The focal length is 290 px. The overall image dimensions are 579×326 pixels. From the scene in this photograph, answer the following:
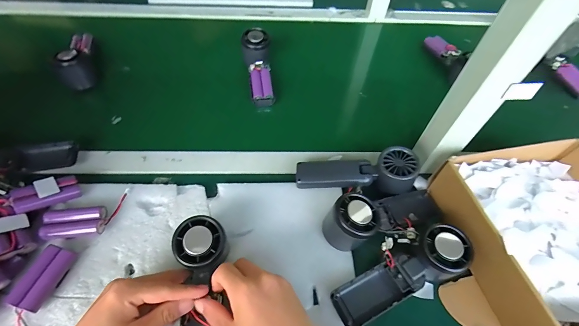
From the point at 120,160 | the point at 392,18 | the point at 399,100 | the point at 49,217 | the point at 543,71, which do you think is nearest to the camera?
the point at 49,217

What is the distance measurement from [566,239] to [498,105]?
170 mm

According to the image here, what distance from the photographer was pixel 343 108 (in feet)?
2.955

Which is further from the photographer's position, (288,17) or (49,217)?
(288,17)

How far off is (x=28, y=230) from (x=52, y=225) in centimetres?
2.5

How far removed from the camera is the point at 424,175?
430 millimetres

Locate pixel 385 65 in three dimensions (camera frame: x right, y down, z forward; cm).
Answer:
(27.6, -28.0, 81.7)

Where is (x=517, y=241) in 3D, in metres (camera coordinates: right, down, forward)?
(0.256, 0.088, 0.320)

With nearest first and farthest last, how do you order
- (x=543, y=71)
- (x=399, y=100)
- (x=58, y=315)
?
(x=58, y=315) < (x=543, y=71) < (x=399, y=100)

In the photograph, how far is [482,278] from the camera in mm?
334

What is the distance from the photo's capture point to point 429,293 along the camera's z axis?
339mm

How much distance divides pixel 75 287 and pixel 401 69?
2.765 ft

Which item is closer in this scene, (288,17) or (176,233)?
(176,233)

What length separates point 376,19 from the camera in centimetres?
69.6

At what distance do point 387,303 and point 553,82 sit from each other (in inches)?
22.97

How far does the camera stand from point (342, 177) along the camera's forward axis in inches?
15.76

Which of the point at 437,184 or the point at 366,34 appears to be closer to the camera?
the point at 437,184

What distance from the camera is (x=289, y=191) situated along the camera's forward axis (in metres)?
0.401

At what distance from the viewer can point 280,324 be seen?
0.780 ft

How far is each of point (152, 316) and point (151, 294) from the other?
2.0 cm

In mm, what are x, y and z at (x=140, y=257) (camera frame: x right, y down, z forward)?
(-179, 113, 342)

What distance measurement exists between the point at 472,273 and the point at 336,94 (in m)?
0.632

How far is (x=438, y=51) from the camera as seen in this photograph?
0.611 meters
